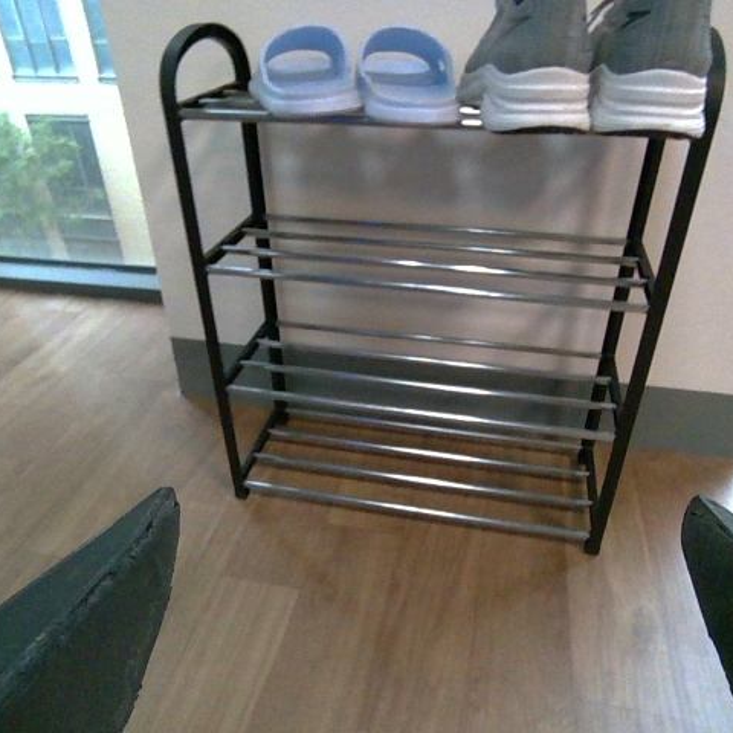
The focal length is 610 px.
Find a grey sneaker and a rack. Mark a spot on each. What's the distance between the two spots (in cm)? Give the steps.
Grey sneaker: pixel (526, 75), depth ≈ 46.0 cm
Rack: pixel (526, 480), depth ≈ 85.4 cm
Gap in the image plane ≈ 38.8 cm
Depth gap = 85.4 - 46.0 = 39.4 cm
Total distance = sqrt(gap in the image plane^2 + depth gap^2) = sqrt(38.8^2 + 39.4^2) = 55.3 cm
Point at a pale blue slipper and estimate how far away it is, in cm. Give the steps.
Position in the image: (301, 80)
Edge pixels: (251, 80), (349, 64)
Size in the image = sqrt((349 - 251)^2 + (80 - 64)^2) = 99 px
True size ≈ 9.1 cm
Distance = focal length * true size / size in the image = 610 * 9.1 / 99 = 56.1 cm
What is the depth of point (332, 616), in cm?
67.3
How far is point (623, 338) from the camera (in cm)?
88.2
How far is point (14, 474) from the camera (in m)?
0.875
